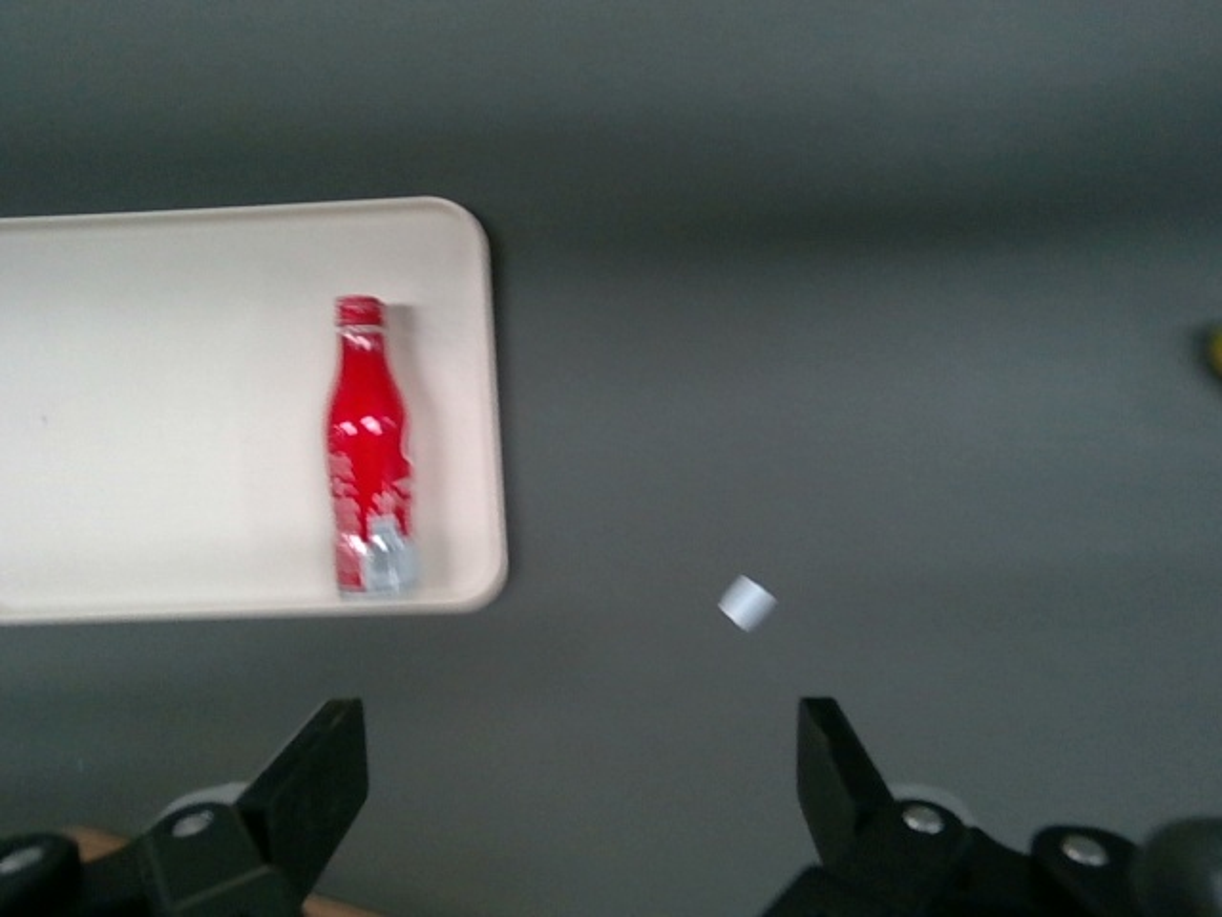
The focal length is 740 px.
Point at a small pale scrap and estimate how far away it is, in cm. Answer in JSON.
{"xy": [747, 604], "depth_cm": 50.4}
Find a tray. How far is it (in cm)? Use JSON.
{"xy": [172, 421], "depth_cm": 49.9}
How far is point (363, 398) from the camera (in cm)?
46.9
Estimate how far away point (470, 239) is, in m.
0.483
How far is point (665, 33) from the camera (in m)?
0.471
